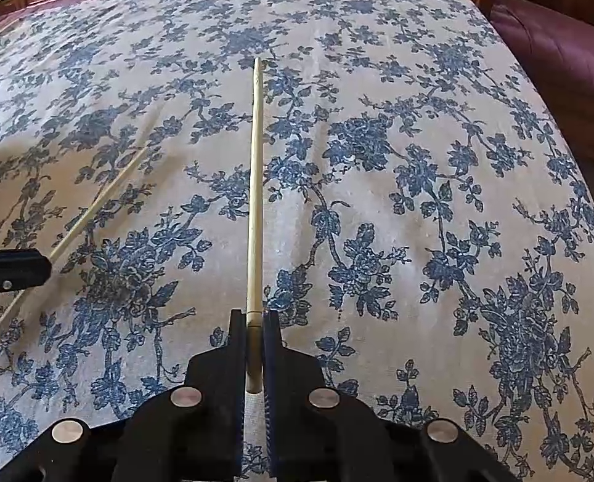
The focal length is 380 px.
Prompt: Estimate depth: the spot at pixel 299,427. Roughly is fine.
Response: 7 centimeters

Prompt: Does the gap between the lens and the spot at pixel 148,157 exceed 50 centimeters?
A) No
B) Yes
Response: A)

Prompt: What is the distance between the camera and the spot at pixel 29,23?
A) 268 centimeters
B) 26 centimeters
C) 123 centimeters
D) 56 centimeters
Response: D)

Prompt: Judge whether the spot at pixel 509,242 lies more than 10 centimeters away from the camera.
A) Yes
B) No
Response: A)

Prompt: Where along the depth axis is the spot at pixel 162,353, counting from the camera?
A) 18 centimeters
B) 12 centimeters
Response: A)

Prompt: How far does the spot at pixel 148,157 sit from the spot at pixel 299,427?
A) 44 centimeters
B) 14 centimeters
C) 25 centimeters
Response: C)

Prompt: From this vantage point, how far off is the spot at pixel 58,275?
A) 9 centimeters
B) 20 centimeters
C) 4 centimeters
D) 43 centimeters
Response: B)

